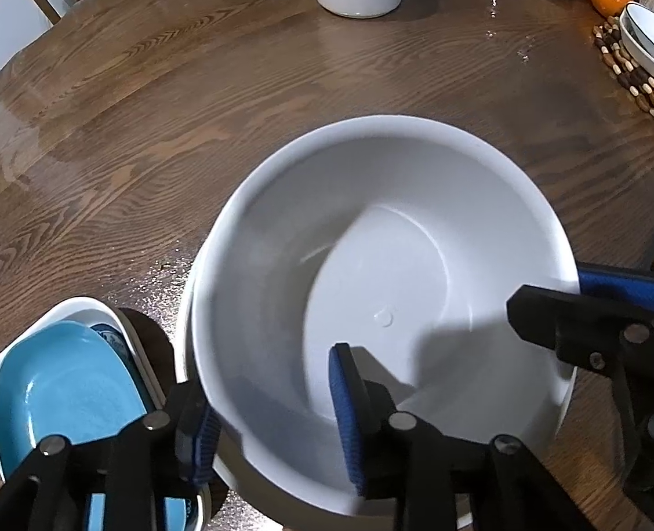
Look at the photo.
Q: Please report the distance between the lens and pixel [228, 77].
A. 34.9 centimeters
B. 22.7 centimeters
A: B
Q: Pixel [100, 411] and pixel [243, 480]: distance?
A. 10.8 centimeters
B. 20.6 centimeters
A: A
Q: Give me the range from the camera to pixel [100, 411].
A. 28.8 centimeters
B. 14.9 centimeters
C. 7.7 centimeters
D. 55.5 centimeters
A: B
